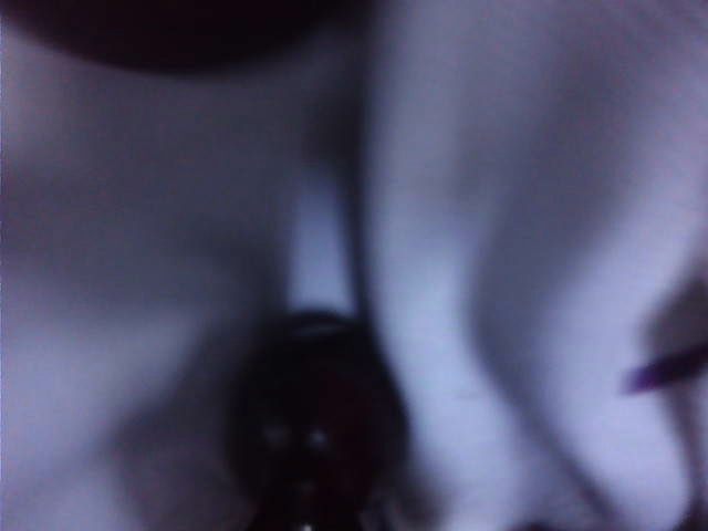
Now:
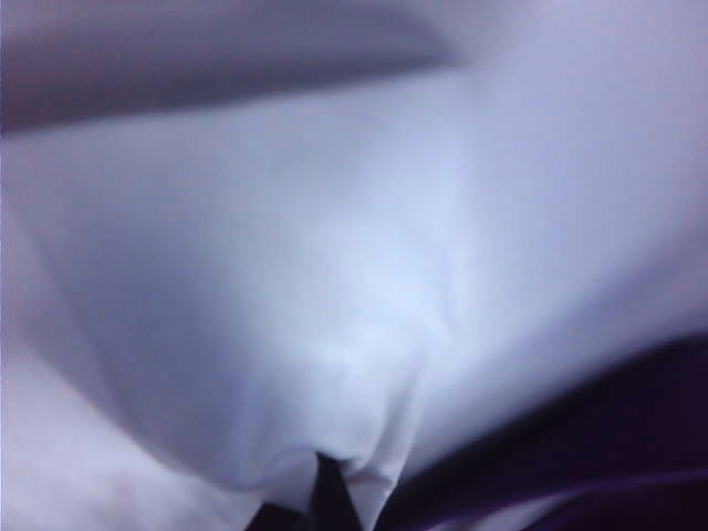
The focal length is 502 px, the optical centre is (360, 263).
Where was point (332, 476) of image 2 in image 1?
on the gripper
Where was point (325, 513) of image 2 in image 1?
on the gripper
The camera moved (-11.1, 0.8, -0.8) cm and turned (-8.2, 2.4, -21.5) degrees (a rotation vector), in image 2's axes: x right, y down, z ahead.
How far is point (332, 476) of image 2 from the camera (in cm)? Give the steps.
Match in image 1: it moves with the camera, so can't triangulate
Estimated depth: about 8.7 cm
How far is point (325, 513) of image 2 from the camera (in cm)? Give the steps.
Match in image 1: it moves with the camera, so can't triangulate
Estimated depth: about 7.9 cm
